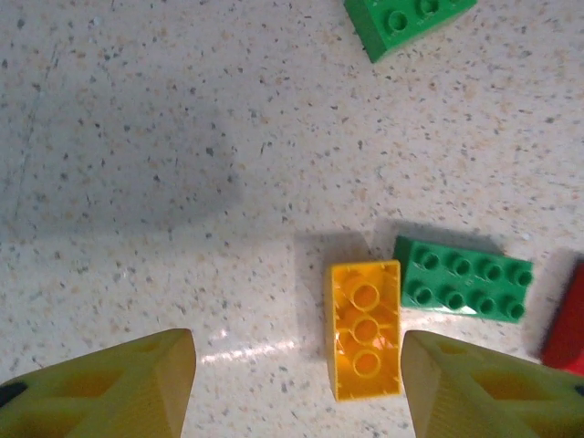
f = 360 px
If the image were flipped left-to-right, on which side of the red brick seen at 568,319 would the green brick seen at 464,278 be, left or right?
right

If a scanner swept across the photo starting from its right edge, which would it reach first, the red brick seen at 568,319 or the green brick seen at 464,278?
the red brick

